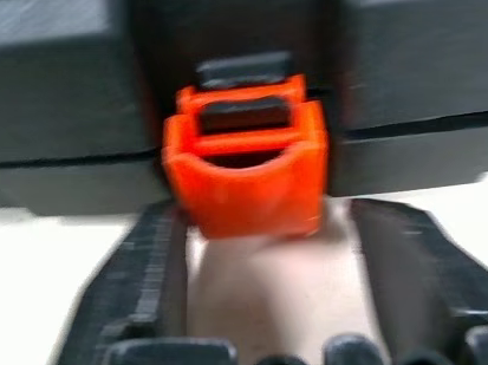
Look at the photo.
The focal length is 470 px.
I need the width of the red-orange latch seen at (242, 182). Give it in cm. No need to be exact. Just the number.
3
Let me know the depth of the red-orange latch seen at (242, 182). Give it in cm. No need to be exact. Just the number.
8
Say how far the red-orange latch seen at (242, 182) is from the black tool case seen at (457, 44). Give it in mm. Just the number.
41
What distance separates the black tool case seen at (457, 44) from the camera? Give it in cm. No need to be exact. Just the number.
7
